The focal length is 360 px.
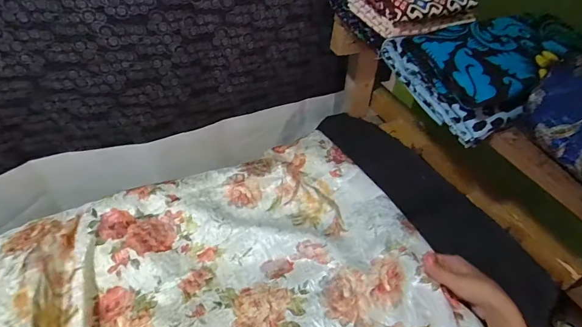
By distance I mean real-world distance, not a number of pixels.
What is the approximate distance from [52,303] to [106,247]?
0.089 metres

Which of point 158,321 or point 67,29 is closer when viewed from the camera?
point 158,321

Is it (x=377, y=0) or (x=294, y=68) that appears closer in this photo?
(x=377, y=0)

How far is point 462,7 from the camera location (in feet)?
1.870

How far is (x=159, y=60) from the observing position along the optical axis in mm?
671

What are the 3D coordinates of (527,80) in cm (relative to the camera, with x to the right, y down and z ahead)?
(29.7, -10.4, 43.8)

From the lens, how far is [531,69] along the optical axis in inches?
17.71

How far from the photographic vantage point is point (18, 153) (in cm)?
69.2

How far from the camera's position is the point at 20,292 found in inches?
17.28

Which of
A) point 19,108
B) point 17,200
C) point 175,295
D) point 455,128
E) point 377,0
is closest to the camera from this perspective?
point 455,128

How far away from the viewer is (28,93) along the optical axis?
2.078 ft

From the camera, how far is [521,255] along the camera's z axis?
22.33 inches

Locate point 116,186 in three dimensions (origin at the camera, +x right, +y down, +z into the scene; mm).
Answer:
(-397, 53, 860)

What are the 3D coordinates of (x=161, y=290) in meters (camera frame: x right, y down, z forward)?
(-0.174, 0.172, 0.505)

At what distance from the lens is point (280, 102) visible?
86.2 cm

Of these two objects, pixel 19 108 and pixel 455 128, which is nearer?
pixel 455 128

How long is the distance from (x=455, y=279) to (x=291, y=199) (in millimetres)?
287

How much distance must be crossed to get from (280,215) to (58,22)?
1.486 ft

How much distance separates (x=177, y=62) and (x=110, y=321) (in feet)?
1.436

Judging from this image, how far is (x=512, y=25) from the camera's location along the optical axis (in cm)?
51.9

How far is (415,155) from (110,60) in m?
0.581

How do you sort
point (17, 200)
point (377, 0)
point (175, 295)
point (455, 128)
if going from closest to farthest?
point (455, 128)
point (175, 295)
point (377, 0)
point (17, 200)

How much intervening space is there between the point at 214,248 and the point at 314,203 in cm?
18.1
